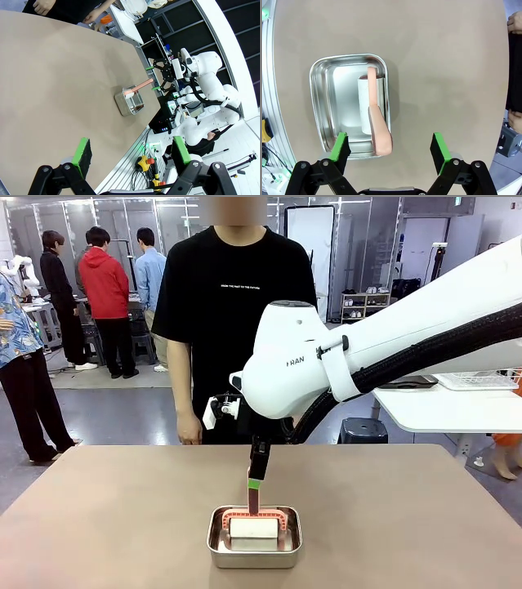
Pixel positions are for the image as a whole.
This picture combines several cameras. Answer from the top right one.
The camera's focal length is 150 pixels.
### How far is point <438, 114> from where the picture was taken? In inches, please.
12.6in

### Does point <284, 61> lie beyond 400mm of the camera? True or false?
false

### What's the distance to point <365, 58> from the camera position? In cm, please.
23.8cm

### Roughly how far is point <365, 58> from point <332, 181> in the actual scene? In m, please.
0.204m

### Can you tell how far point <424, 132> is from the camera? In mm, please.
327mm

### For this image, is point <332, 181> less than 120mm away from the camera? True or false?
true

